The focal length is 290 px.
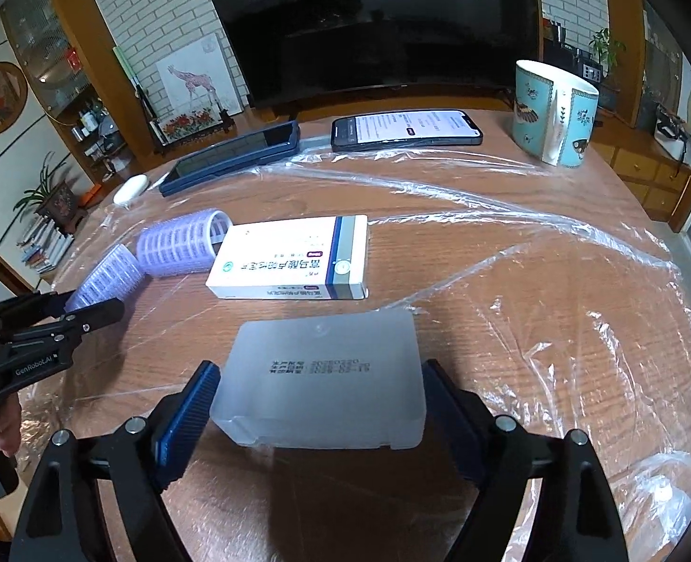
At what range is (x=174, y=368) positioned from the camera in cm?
14.9

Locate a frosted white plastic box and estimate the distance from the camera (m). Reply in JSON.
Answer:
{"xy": [321, 380], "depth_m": 0.099}

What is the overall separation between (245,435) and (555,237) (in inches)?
8.29

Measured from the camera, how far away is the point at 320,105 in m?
1.099

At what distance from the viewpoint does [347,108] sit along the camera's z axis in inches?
40.78

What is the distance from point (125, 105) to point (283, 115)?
3.255 ft

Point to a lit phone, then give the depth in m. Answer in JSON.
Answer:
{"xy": [406, 129], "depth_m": 0.243}

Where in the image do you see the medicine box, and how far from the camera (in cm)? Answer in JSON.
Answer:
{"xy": [288, 261], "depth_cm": 15.8}

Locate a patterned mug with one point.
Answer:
[555,115]

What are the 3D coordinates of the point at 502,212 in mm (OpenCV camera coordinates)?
(108, -47, 175)

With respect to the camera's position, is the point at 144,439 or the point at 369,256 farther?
the point at 369,256

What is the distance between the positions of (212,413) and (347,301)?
0.090 metres

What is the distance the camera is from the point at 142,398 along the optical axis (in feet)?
0.455

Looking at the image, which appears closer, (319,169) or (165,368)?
(165,368)

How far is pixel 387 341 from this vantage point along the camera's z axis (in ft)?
0.344

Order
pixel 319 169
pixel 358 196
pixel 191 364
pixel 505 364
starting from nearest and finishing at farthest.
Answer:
pixel 505 364
pixel 191 364
pixel 358 196
pixel 319 169

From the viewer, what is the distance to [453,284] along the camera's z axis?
0.152 m

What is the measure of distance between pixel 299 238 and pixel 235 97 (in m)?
1.535

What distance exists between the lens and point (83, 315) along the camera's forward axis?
131 mm

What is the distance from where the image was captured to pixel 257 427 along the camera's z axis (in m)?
0.096

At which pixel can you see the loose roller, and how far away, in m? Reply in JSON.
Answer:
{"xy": [184, 242], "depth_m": 0.169}

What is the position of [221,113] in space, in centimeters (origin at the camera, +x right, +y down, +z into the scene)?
(-55.4, -78.8, 110.1)
